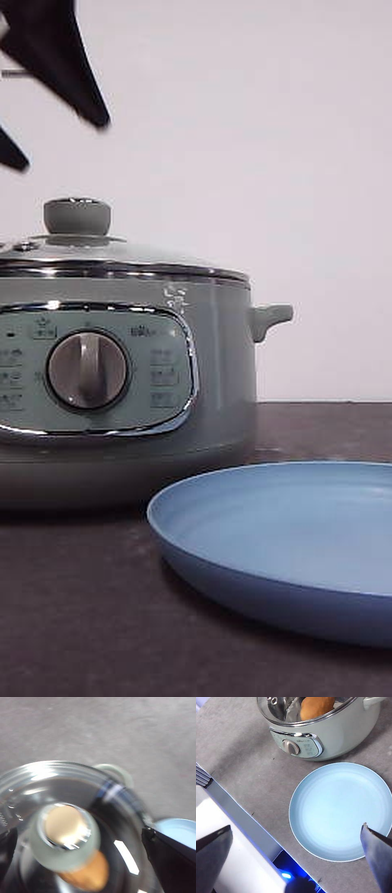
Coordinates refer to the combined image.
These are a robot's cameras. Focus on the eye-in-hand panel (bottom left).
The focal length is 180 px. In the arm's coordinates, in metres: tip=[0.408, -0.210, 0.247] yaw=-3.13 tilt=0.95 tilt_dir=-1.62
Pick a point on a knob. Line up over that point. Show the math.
Knob: pixel (66, 834)
Going straight down, the gripper lands at: (75, 857)
Gap right in the picture: about -0.011 m
Gap up in the picture: about 0.014 m
Picture right, in the arm's axes = (cos(yaw), sin(yaw)) = (cos(-3.13), sin(-3.13)) = (-1.000, -0.012)
Picture up, in the arm's axes = (-sin(yaw), cos(yaw)) = (0.012, -1.000)
Move = gap right * picture right + gap up * picture up = -0.011 * (-1.000, -0.012) + 0.014 * (0.012, -1.000) = (0.011, -0.014) m
Target = tip + move = (0.408, -0.210) + (0.011, -0.014) = (0.419, -0.224) m
Length of the move = sqrt(0.011^2 + (-0.014)^2) = 0.018 m
Lined up to begin with (within 0.02 m)? 0.018 < 0.02, so yes
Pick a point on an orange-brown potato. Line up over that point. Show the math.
Orange-brown potato: pixel (87, 876)
Going straight down, the gripper lands at: (75, 857)
Gap right in the picture: about 0.019 m
Gap up in the picture: about -0.006 m
Picture right, in the arm's axes = (cos(yaw), sin(yaw)) = (cos(-3.13), sin(-3.13)) = (-1.000, -0.012)
Picture up, in the arm's axes = (-sin(yaw), cos(yaw)) = (0.012, -1.000)
Move = gap right * picture right + gap up * picture up = 0.019 * (-1.000, -0.012) + (-0.006) * (0.012, -1.000) = (-0.019, 0.006) m
Target = tip + move = (0.408, -0.210) + (-0.019, 0.006) = (0.389, -0.204) m
Length of the move = sqrt((-0.019)^2 + 0.006^2) = 0.01992 m
Lined up to begin with (within 0.02 m)? 0.01992 < 0.02, so yes
